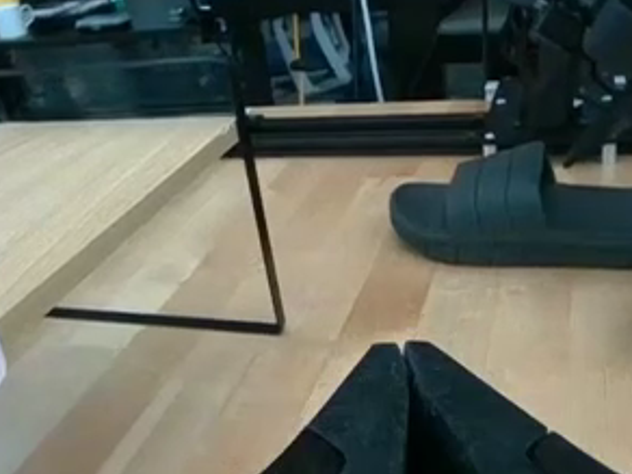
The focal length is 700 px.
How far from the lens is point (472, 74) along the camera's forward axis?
1.09 meters

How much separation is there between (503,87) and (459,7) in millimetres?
388

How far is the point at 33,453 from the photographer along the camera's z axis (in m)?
0.40

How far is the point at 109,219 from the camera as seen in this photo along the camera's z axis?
30.0 centimetres

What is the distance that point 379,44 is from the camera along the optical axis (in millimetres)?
1090

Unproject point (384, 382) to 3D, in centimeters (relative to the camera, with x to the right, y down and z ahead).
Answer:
(0.9, 1.9, 9.1)

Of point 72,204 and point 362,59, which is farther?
point 362,59

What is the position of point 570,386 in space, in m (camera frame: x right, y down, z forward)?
(0.142, 0.084, 0.386)

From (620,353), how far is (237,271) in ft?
0.95

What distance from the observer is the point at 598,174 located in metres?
0.64

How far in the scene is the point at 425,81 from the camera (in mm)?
1108

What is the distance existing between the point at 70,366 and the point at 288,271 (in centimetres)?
17.5

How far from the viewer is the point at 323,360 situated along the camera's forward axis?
439 millimetres

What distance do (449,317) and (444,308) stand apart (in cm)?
1.3

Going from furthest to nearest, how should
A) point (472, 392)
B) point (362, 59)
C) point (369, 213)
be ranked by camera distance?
1. point (362, 59)
2. point (369, 213)
3. point (472, 392)

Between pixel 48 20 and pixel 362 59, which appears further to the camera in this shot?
pixel 48 20

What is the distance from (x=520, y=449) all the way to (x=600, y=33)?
14.40 inches

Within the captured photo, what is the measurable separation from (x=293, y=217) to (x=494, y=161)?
0.653ft

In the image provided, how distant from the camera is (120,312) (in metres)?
0.53

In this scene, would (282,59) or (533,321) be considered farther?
(282,59)

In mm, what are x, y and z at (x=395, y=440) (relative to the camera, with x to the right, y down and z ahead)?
(9, 22, 75)

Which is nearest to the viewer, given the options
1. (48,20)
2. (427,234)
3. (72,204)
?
(72,204)

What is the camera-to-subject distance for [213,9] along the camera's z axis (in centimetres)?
124.1
